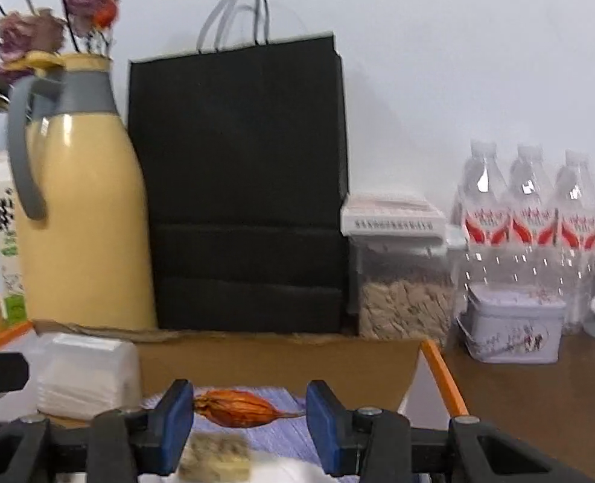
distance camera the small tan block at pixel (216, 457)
0.171 m or so.
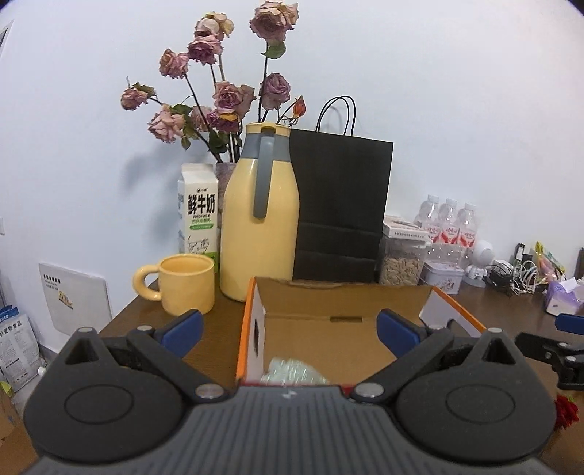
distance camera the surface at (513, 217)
0.658 m or so.
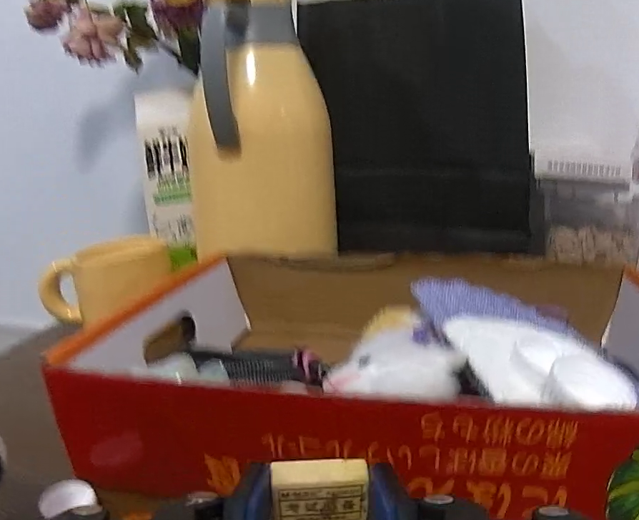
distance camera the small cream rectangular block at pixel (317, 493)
0.125 m or so.
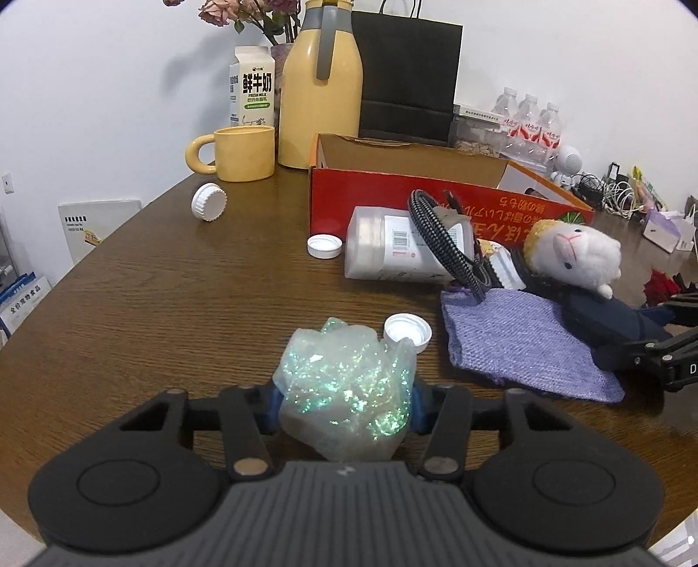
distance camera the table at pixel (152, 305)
0.208 m or so.
